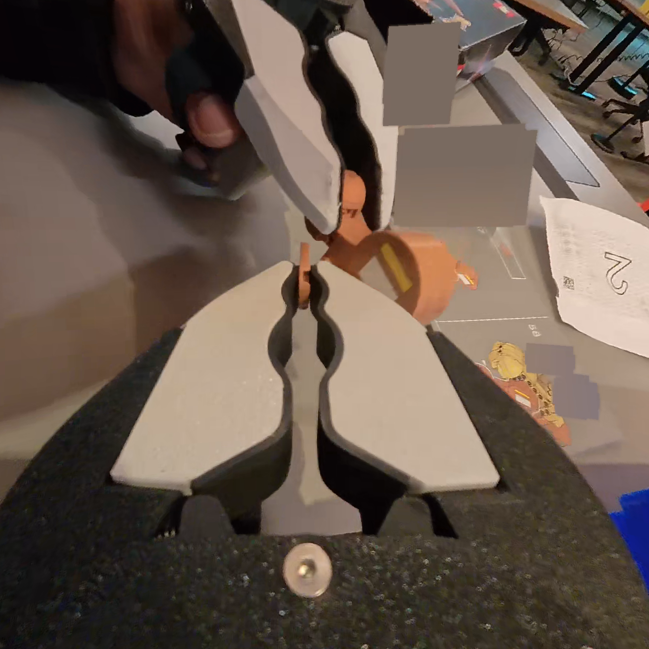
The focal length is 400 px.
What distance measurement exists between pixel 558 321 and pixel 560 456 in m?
0.298

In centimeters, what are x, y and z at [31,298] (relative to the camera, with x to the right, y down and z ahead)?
(-12.9, -1.2, 16.8)

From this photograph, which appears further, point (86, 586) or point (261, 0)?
point (261, 0)

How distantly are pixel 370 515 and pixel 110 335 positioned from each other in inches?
5.80

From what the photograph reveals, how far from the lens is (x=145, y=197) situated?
0.219m

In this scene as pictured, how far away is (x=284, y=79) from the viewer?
0.131m

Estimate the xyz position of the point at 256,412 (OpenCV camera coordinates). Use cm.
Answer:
(-1.3, 1.6, 7.6)

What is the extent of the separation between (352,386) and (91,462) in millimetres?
48

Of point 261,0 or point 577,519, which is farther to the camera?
point 261,0

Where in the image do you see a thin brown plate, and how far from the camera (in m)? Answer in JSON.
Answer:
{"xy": [304, 278], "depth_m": 0.122}

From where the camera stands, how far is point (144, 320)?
0.185 metres

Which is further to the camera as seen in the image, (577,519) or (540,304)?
(540,304)

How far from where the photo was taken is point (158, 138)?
0.244 meters

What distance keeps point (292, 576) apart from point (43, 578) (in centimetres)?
3.2

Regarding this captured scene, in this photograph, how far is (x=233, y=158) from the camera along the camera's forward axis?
6.32 inches

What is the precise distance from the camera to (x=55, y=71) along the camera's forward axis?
20.9 centimetres

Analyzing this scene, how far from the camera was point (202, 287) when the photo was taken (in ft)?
0.681

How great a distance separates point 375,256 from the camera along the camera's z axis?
0.127 meters
